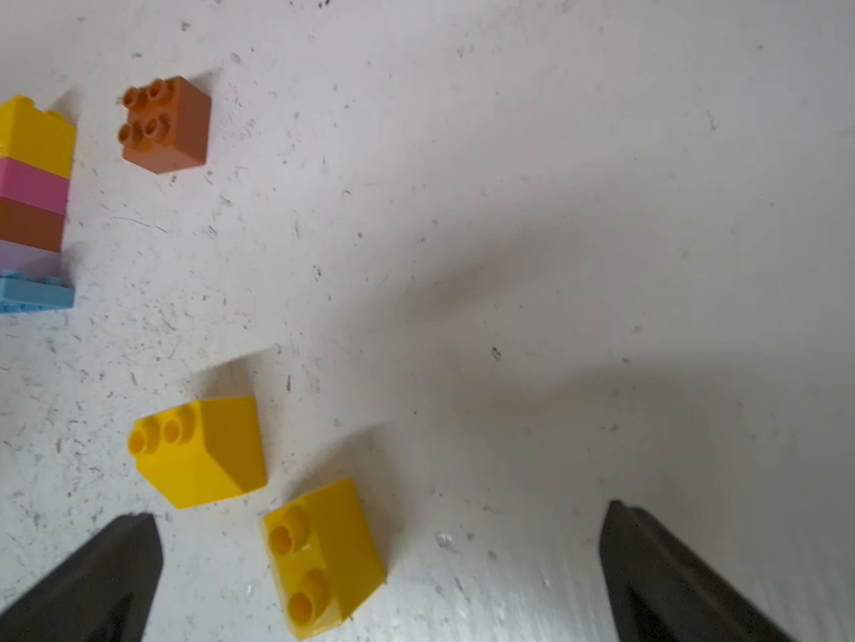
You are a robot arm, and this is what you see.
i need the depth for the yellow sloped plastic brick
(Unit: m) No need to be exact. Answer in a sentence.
The camera's distance to the yellow sloped plastic brick comes out to 0.13 m.
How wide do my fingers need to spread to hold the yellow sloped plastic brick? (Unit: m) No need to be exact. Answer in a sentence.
A gripper closing on the yellow sloped plastic brick needs an opening of about 0.03 m.
